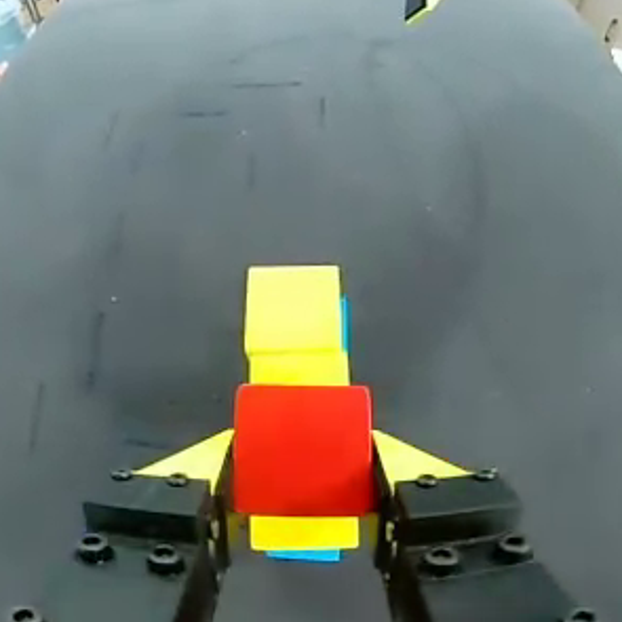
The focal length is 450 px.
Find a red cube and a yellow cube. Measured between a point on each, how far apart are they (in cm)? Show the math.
Red cube: at (302, 450), depth ≈ 10.2 cm
Yellow cube: at (294, 313), depth ≈ 14.2 cm
Gap in the image plane ≈ 3.0 cm
Depth gap = 14.2 - 10.2 = 4.0 cm
Distance = √(gap in the image plane² + depth gap²) = √(3.0² + 4.0²) = 5.0 cm
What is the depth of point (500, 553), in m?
0.061
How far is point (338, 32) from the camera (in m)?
0.373
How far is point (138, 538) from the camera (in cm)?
6.7
